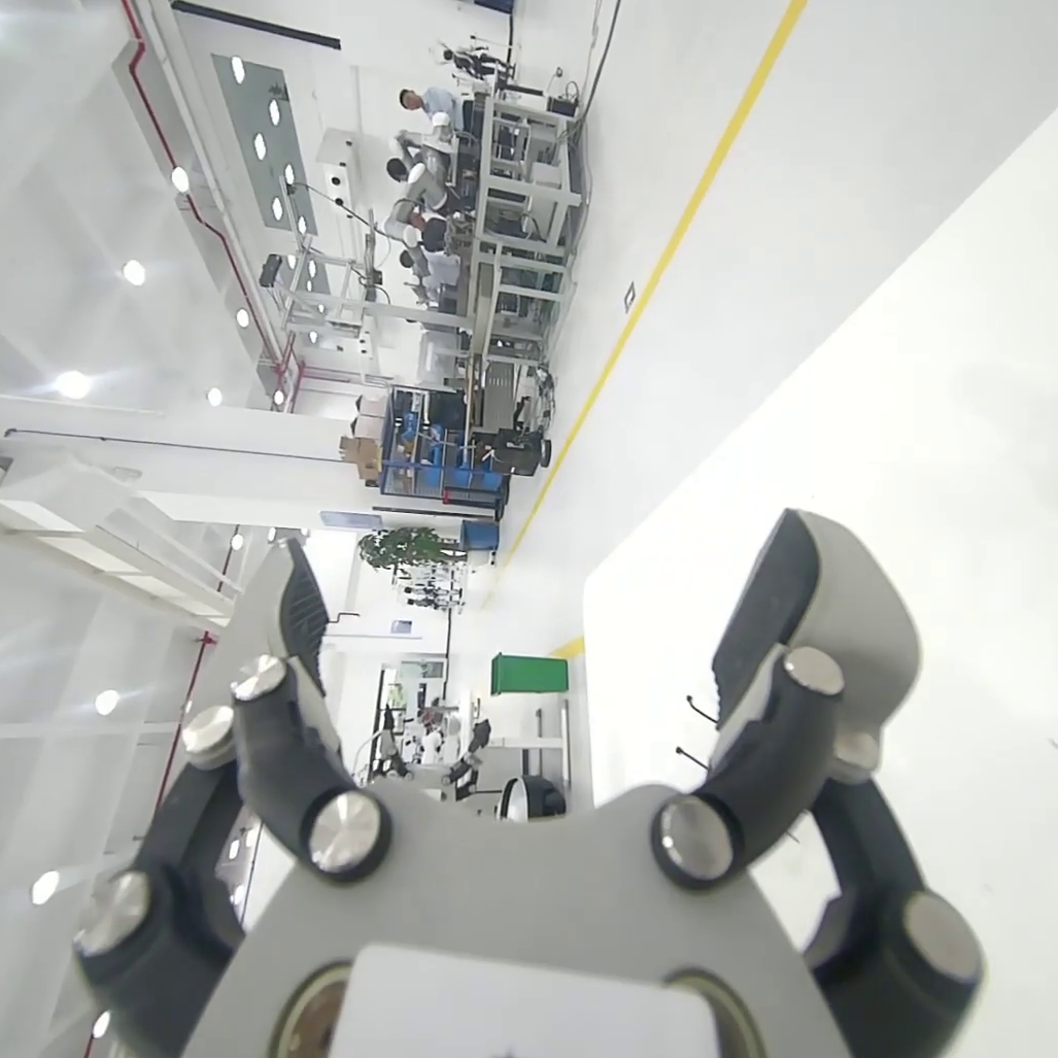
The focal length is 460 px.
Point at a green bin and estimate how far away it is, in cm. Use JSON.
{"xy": [510, 674], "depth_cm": 287.3}
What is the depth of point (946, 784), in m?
0.227
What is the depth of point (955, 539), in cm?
23.4
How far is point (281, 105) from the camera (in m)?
5.372
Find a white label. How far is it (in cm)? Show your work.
Pixel: (423, 1018)
Endpoints: (340, 1016), (712, 1016)
Apparent span = 712 - 340 = 372 px
Actual span ≈ 3.6 cm
Depth = focal length · actual span / apparent span = 460 · 3.6 / 372 = 4.5 cm
